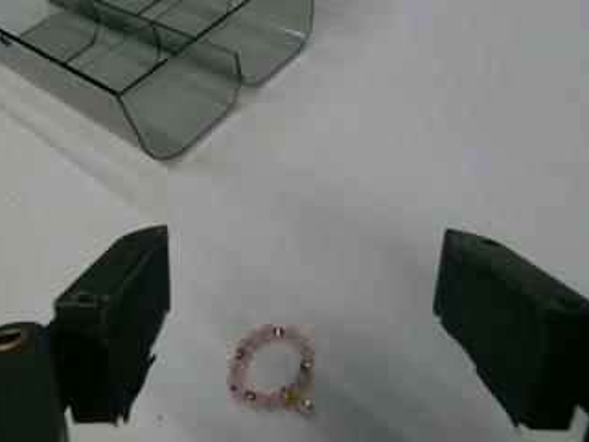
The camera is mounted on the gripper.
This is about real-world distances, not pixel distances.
How far does the spot at (243, 175) sit from the spot at (157, 420)?
Answer:
101 millimeters.
Estimate the true distance between the spot at (129, 393) and the spot at (433, 389).
Answer:
91 millimeters.
In three-dimensional space, how far apart are the spot at (74, 308) and the spot at (249, 214)?
Answer:
106 millimeters.
How far does the camera sit from the spot at (433, 389)?
Answer:
123 millimeters.
Tell me how far into the scene the spot at (157, 420) sits, measured from the camera.
Answer:
123 millimeters.
Who's closer to the camera, the spot at (249, 214) or the spot at (74, 308)?
Answer:
The spot at (74, 308).
